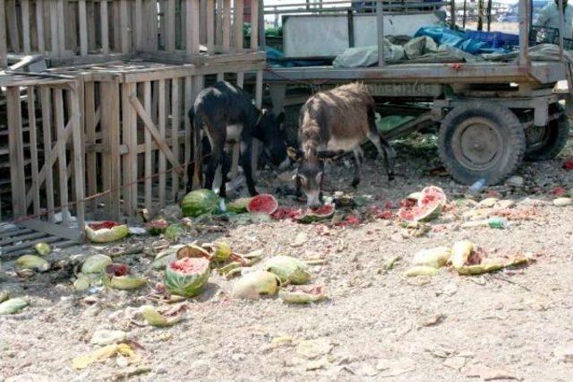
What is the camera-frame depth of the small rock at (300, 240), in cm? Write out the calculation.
Edges: (304, 232), (293, 247)
Actual span parallel to the image plane ≈ 19.6 cm
Apparent span = √((304 - 293)² + (247 - 232)²) = 19 px
Focal length ≈ 860 px
Distance from the camera = focal length · actual span / apparent span = 860 · 19.6 / 19 = 887.2 cm
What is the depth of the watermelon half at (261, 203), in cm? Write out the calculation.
Edges: (247, 204), (278, 204)
Actual span parallel to the image plane ≈ 39.5 cm
Apparent span = 278 - 247 = 31 px
Distance from the camera = focal length · actual span / apparent span = 860 · 39.5 / 31 = 1095.8 cm
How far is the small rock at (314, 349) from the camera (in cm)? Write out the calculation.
Edges: (296, 351), (333, 345)
Actual span parallel to the image plane ≈ 27.7 cm
Apparent span = √((333 - 296)² + (351 - 345)²) = 37 px
Distance from the camera = focal length · actual span / apparent span = 860 · 27.7 / 37 = 643.8 cm
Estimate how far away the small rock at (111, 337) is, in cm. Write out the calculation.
Edges: (91, 337), (126, 337)
Actual span parallel to the image plane ≈ 27.2 cm
Apparent span = 126 - 91 = 35 px
Distance from the camera = focal length · actual span / apparent span = 860 · 27.2 / 35 = 668.3 cm
